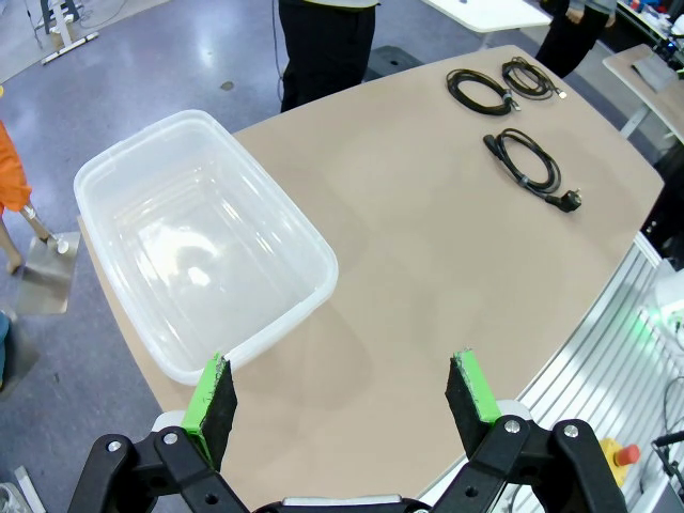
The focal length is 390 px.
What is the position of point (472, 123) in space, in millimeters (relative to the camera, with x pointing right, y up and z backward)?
(267, 284, -722)

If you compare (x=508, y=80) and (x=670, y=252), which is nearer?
(x=508, y=80)

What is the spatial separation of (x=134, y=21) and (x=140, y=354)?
3084 mm

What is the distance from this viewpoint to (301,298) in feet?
1.630

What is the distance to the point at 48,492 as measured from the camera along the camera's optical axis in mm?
939

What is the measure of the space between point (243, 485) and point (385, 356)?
0.236 meters

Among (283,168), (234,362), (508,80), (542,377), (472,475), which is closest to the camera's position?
(472,475)

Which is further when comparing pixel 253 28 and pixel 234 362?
pixel 253 28

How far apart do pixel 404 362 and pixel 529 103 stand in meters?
0.709

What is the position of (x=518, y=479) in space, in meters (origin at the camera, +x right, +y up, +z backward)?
(0.053, -0.064, -0.094)

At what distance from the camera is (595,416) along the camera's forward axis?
617mm

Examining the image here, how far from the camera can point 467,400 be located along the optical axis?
0.117 metres

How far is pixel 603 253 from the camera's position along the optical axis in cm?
61.5

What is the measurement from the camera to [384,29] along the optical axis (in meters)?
2.435

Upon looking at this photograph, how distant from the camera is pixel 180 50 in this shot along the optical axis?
7.030ft

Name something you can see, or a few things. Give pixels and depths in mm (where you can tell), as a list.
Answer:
- clear plastic bin (204, 258)
- chunky plug (529, 165): 690 mm

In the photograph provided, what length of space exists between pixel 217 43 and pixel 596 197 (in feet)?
8.000

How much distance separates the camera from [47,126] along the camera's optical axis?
174.5 centimetres
